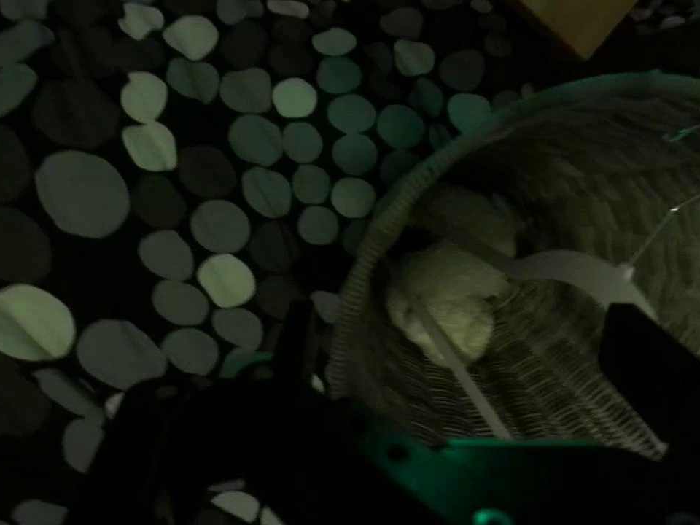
How far is the spot at pixel (696,117) from the basket @ (359,285), in centimeters? Reply in plain English.
=> Just about 18.7 cm.
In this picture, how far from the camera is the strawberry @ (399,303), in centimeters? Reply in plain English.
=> This image doesn't seem to have a strawberry in it.
Find the distance between the spot at pixel (499,306) and the camera. Measure in centimeters. Reply in plain English.
=> Looks like 55.9 cm.
